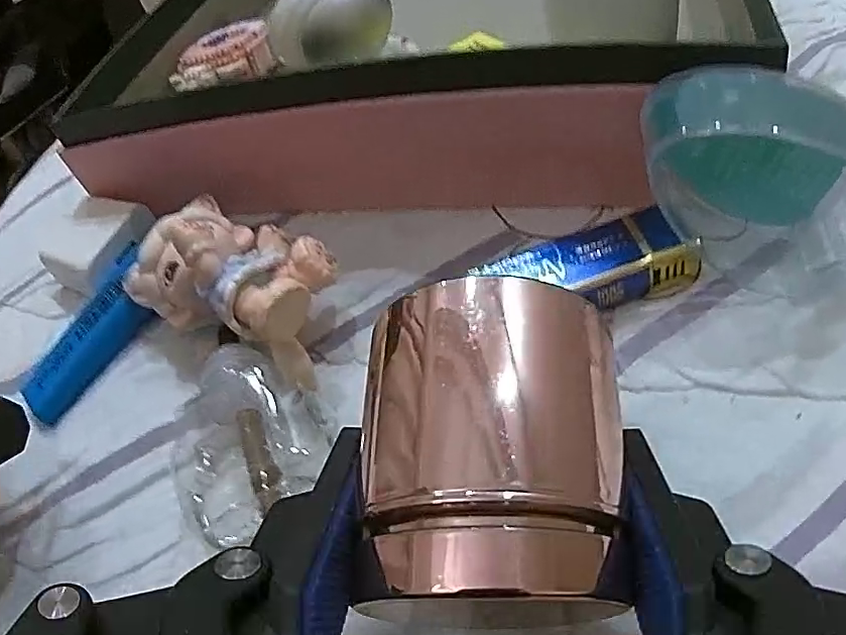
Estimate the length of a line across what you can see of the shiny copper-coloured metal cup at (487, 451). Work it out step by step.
True size ~ 4.2 cm
Edge pixels: (362, 451), (621, 451)
Size in the image = 621 - 362 = 259 px
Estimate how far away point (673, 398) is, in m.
0.152
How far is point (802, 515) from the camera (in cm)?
12.5
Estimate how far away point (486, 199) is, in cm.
20.7
